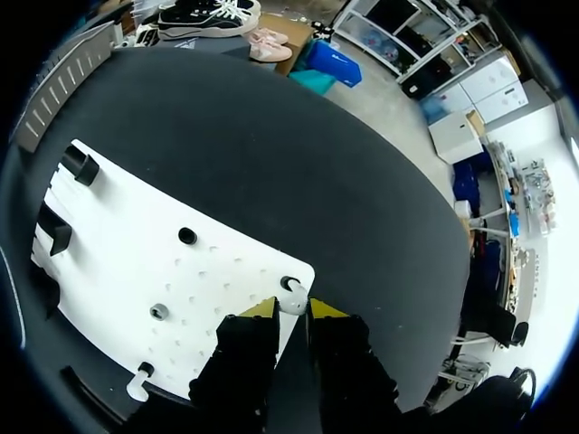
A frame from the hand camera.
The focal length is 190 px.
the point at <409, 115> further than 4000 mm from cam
no
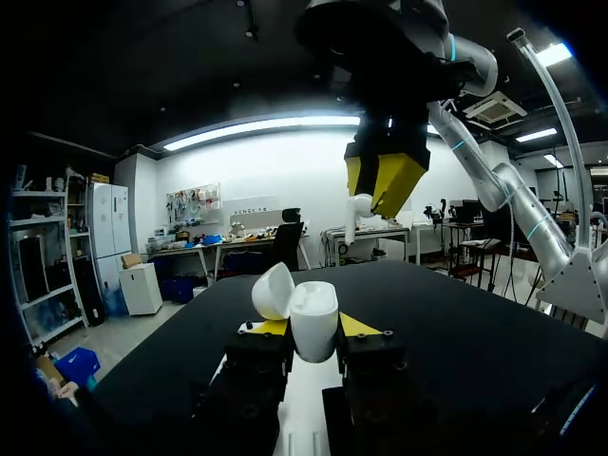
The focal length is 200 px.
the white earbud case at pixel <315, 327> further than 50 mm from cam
yes
